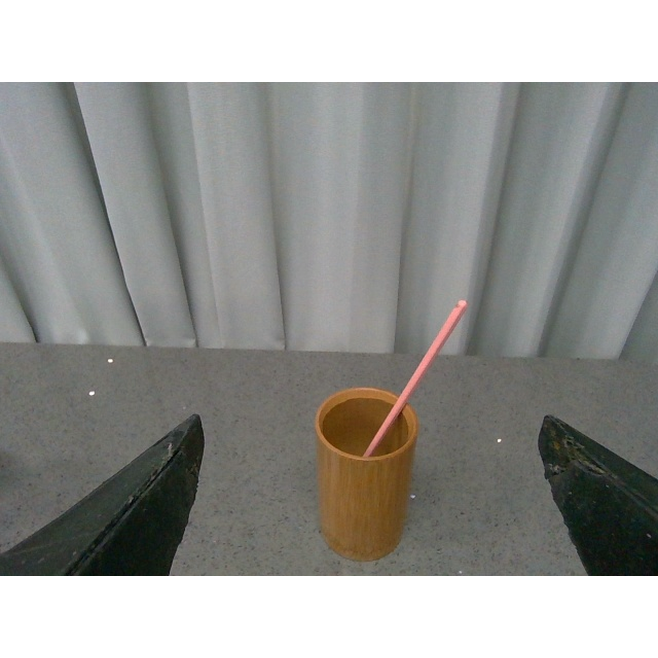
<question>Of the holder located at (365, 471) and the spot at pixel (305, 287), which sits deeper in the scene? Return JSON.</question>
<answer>{"estimate": "spot at pixel (305, 287)"}</answer>
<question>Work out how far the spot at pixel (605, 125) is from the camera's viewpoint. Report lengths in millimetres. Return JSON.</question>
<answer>{"estimate_mm": 477}</answer>
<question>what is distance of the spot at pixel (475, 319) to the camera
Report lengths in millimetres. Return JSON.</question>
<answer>{"estimate_mm": 636}</answer>
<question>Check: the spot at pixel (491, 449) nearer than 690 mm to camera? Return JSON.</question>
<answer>{"estimate": true}</answer>
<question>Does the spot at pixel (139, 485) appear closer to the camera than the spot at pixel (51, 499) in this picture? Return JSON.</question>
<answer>{"estimate": true}</answer>
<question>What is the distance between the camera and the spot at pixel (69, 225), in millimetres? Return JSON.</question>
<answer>{"estimate_mm": 541}</answer>
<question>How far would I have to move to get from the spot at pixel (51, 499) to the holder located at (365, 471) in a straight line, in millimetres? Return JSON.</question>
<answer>{"estimate_mm": 330}</answer>
